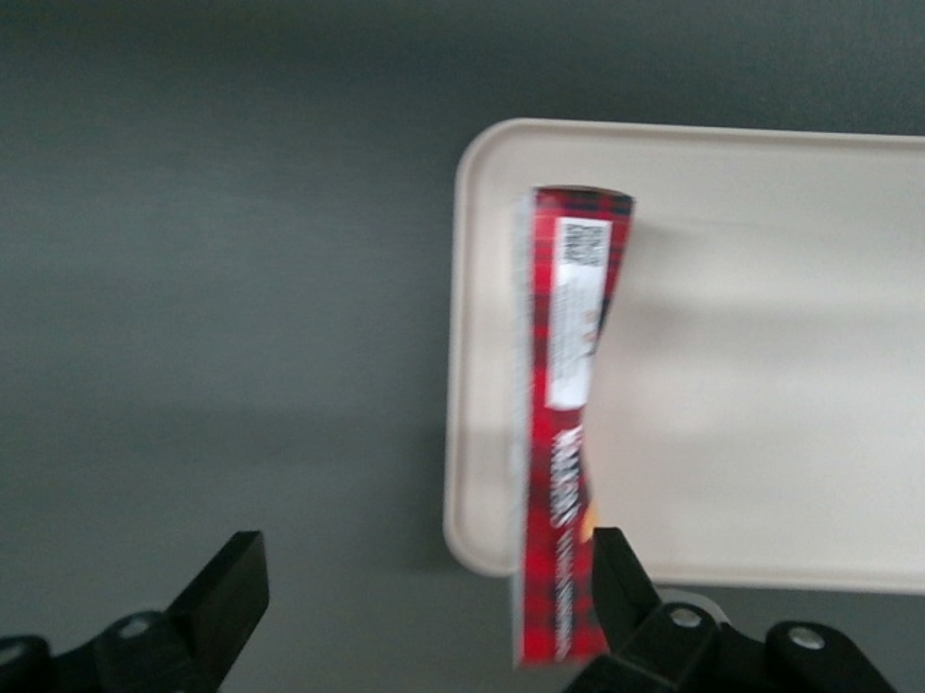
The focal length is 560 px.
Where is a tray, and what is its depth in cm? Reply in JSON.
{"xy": [752, 360], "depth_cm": 32.7}
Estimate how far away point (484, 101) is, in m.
0.302
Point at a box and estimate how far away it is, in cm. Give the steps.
Position in the image: (570, 419)
Edges: (554, 662), (581, 189)
Apparent span = sqrt((581 - 554)^2 + (662 - 189)^2) = 474 px
Actual span ≈ 20.3 cm
Depth = focal length * actual span / apparent span = 560 * 20.3 / 474 = 24.0 cm
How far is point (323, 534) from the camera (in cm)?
35.7
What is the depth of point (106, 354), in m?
0.333
